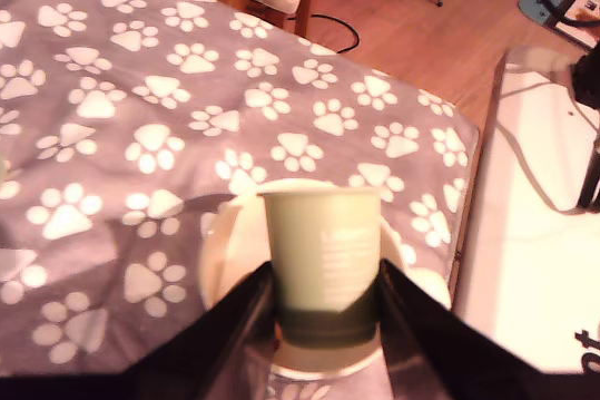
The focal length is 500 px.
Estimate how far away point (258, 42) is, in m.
0.38
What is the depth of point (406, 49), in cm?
166.5
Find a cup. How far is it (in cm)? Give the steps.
Location: (324, 230)
Edges: (319, 188), (329, 347)
Size in the image = √((329 − 319)² + (347 − 188)²) = 159 px
Physical size ≈ 3.6 cm
Depth = focal length × physical size ÷ size in the image = 500 × 3.6 ÷ 159 = 11.3 cm
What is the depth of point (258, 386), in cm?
10.4
